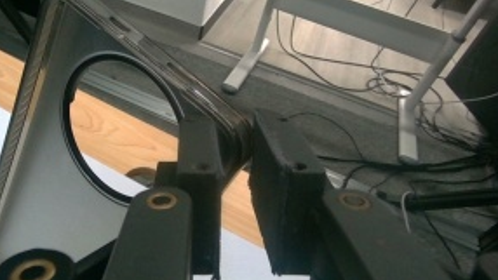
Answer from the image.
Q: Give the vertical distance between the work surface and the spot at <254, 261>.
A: Relative to the work surface, the height of the spot at <254, 261> is 0.0 centimeters.
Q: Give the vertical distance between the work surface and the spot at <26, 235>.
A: Measured up from the work surface, the spot at <26, 235> is at 16.1 centimeters.
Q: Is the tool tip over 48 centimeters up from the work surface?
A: No.
